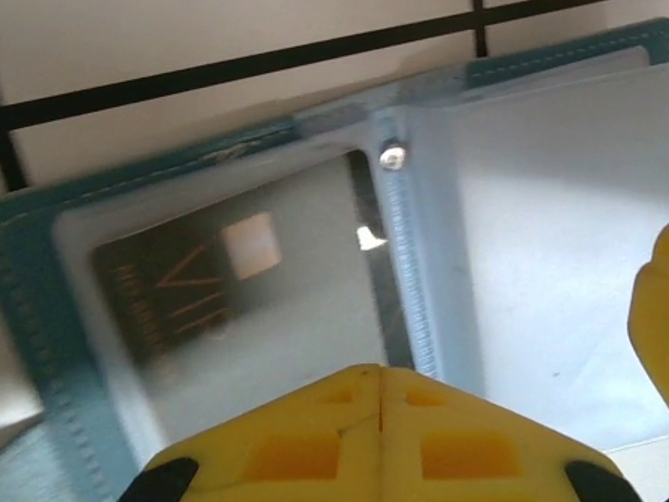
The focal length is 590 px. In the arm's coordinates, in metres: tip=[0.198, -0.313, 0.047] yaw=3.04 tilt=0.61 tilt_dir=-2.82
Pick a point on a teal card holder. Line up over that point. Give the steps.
Teal card holder: at (20, 270)
Going straight down, the gripper lands at: (300, 328)
Gap right in the picture ~ -0.046 m
Gap up in the picture ~ 0.019 m
Picture right, in the arm's axes = (cos(yaw), sin(yaw)) = (cos(3.04), sin(3.04)) = (-0.995, 0.101)
Picture up, in the arm's axes = (-sin(yaw), cos(yaw)) = (-0.101, -0.995)
Move = gap right * picture right + gap up * picture up = -0.046 * (-0.995, 0.101) + 0.019 * (-0.101, -0.995) = (0.044, -0.024) m
Target = tip + move = (0.198, -0.313) + (0.044, -0.024) = (0.242, -0.337) m
Distance to move = sqrt(0.044**2 + (-0.024)**2) = 0.050 m
Lined up to begin with (within 0.02 m)? 0.050 >= 0.02, so no
